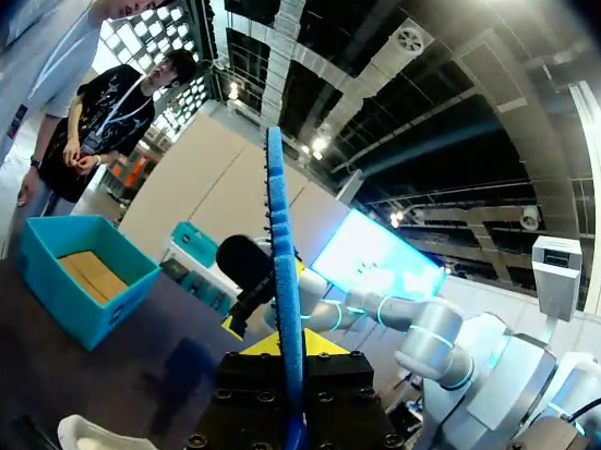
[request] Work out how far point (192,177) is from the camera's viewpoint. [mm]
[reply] About 2300 mm.
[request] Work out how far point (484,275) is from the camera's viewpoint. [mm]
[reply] About 5328 mm.
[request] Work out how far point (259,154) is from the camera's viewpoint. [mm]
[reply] About 2363 mm.
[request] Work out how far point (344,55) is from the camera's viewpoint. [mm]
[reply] About 3429 mm.
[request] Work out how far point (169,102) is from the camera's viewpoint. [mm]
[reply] About 5579 mm.
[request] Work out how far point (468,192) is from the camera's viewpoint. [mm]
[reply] About 4094 mm.
